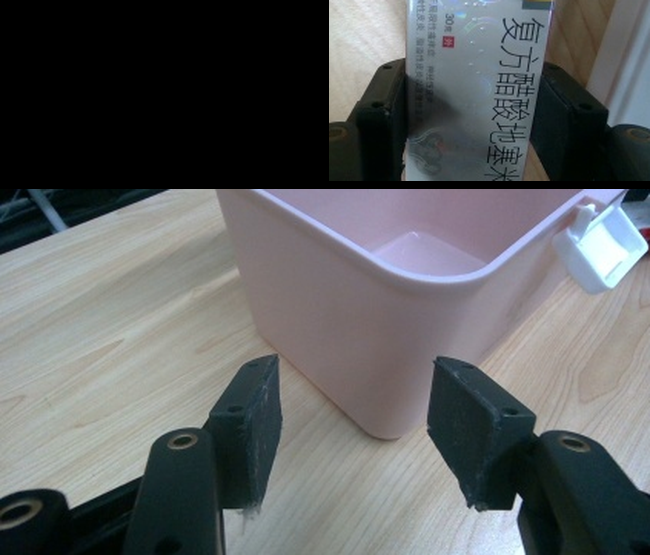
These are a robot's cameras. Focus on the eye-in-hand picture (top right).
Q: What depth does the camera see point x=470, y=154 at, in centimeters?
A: about 9.6 cm
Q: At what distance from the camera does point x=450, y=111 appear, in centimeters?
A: about 9.0 cm
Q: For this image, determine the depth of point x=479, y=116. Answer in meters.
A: about 0.091 m
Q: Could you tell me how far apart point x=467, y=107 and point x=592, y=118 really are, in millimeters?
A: about 33 mm
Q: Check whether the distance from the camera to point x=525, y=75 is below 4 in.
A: yes
